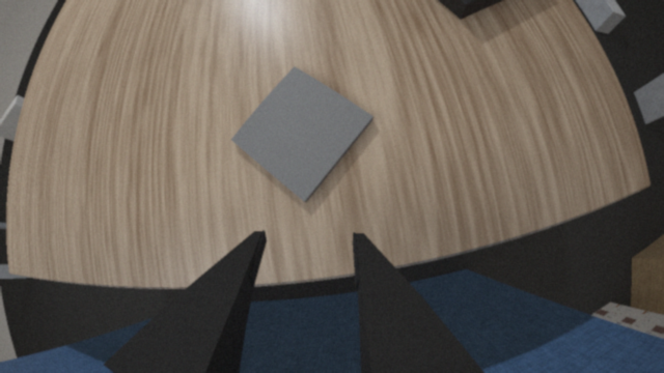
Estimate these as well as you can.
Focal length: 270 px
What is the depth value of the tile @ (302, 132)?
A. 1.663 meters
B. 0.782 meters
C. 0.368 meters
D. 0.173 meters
D
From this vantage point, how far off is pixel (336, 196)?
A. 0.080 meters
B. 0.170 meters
B
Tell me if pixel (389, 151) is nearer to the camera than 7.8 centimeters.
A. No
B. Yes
A
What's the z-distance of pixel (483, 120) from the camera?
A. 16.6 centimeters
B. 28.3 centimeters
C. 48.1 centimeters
A
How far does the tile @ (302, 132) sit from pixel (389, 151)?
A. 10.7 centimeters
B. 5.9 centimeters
B
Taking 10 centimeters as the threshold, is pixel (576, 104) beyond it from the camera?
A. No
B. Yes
B
